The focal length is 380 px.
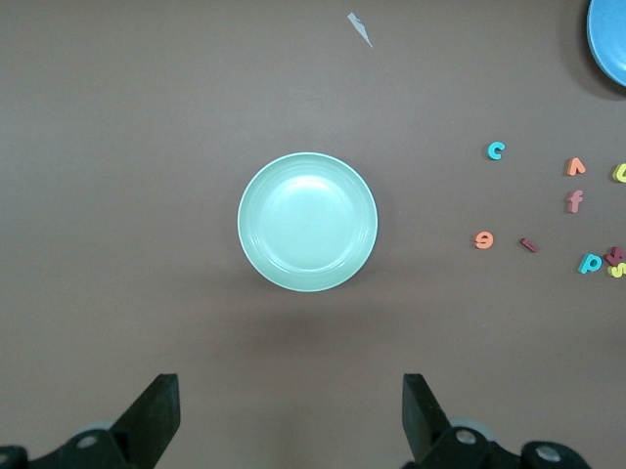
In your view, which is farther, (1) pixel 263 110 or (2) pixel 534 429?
(2) pixel 534 429

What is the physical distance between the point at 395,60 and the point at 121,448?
549 mm

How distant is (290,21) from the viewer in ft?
1.71

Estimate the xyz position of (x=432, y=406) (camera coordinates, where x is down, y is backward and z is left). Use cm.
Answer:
(5.4, -12.1, -3.7)

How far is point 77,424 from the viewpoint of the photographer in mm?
598

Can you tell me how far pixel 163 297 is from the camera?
1.876 feet

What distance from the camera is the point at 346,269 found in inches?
21.55

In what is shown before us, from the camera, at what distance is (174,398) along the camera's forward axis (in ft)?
0.48

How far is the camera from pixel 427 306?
0.58 m

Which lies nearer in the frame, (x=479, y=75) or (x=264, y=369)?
(x=479, y=75)

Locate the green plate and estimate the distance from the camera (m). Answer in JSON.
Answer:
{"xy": [306, 221], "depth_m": 0.552}

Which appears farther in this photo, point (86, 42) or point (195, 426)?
point (195, 426)

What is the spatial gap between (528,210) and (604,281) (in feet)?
0.55

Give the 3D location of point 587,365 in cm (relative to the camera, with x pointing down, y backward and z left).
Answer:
(20.0, -59.0, -42.6)

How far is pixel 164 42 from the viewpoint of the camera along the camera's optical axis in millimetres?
524

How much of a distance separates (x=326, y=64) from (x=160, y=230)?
337mm

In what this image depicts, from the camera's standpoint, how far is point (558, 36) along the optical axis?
52.6cm

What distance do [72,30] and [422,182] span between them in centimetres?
53.4
